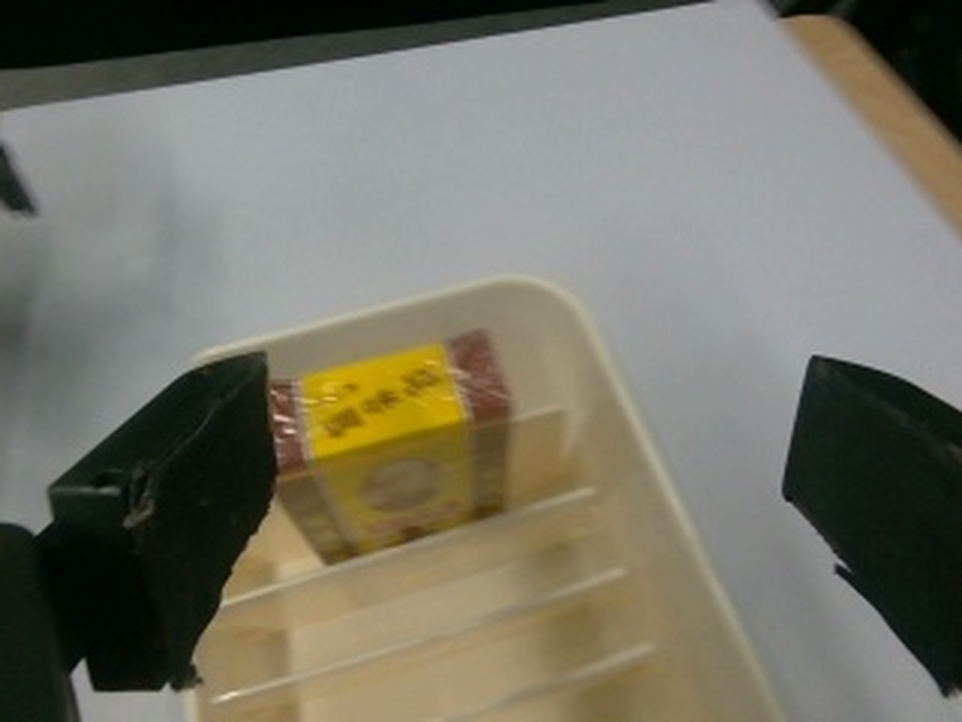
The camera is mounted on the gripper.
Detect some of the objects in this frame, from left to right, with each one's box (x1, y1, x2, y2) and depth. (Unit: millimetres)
- cream plastic tray: [189, 277, 782, 722], 220 mm
- yellow and brown box: [271, 331, 511, 563], 149 mm

